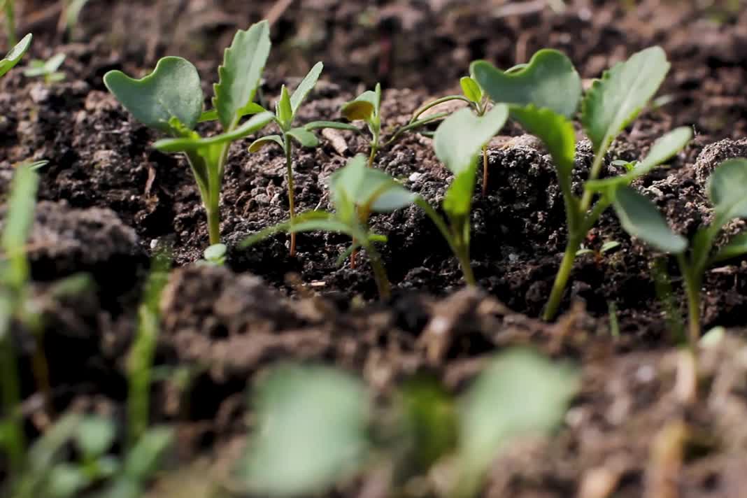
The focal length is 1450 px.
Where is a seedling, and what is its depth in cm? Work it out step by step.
Pixel: (403, 440)
Edges: (245, 451), (568, 402)
Span in pixels = √((568 - 245)² + (451 - 402)²) = 327 px
True span ≈ 4.7 cm
Depth = focal length · true span / span in pixels = 1450 · 4.7 / 327 = 20.8 cm
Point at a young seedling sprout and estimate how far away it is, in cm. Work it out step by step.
Pixel: (599, 120)
Edges: (553, 316), (561, 53)
Span in pixels = √((561 - 553)² + (316 - 53)²) = 263 px
True span ≈ 5.1 cm
Depth = focal length · true span / span in pixels = 1450 · 5.1 / 263 = 28.1 cm
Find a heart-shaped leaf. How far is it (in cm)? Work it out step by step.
Pixel: (534, 82)
Edges: (473, 77), (580, 87)
Span in pixels = √((580 - 473)² + (87 - 77)²) = 107 px
True span ≈ 2.1 cm
Depth = focal length · true span / span in pixels = 1450 · 2.1 / 107 = 28.5 cm
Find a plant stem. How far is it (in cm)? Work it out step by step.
Pixel: (290, 189)
Edges: (287, 136), (294, 257)
Span in pixels = √((294 - 287)² + (257 - 136)²) = 121 px
True span ≈ 2.7 cm
Depth = focal length · true span / span in pixels = 1450 · 2.7 / 121 = 32.4 cm
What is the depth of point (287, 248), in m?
0.339
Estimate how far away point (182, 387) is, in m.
0.242
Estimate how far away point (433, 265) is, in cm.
33.1
